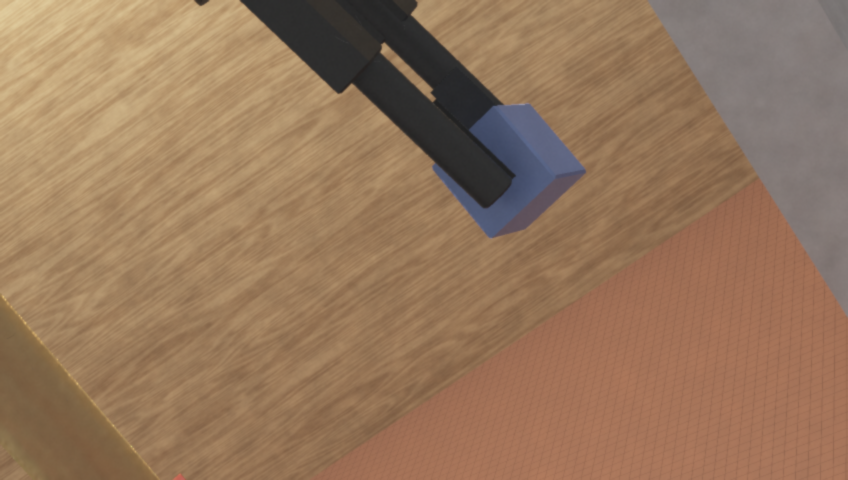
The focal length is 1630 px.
If I'm looking through this camera, how far away is the block at (529, 164)?
Answer:
approx. 0.62m
Find the distance between the spot at (465, 134) and the camera.
Answer:
approx. 0.61m
From the camera, how far is the spot at (229, 310)?
Answer:
approx. 3.63m
